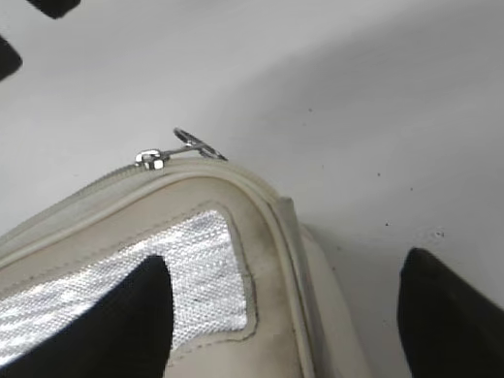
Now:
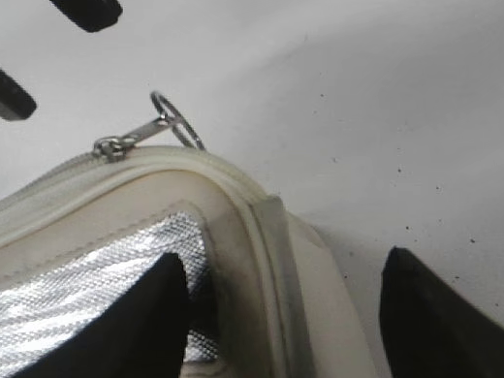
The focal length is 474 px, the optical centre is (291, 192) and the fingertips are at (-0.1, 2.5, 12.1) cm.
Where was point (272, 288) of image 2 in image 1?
[291, 268]
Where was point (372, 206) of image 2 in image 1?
[355, 206]
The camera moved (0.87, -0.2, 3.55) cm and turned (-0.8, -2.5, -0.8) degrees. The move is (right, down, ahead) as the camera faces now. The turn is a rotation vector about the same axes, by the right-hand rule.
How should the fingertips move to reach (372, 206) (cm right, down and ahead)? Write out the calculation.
Same point in image 1: (355, 206)
Lens distortion: small
With the camera's turn undone = (355, 206) rotated by (0.8, 2.5, 0.8) degrees = (376, 200)
Disparity in y = 200 - 206 = -6 px, too small to triangulate
Depth: about 23.9 cm
Right of the camera = (x - centre x) * depth / focal length = (372 - 291) * 23.9 / 474 = 4.1 cm
Down from the camera = (y - centre y) * depth / focal length = (206 - 192) * 23.9 / 474 = 0.7 cm
From the fingertips = (right, down, depth) - fingertips = (4.1, 0.7, 23.9) - (-0.1, 2.5, 12.1) = (4.2, -1.8, 11.8) cm
Between the fingers? no
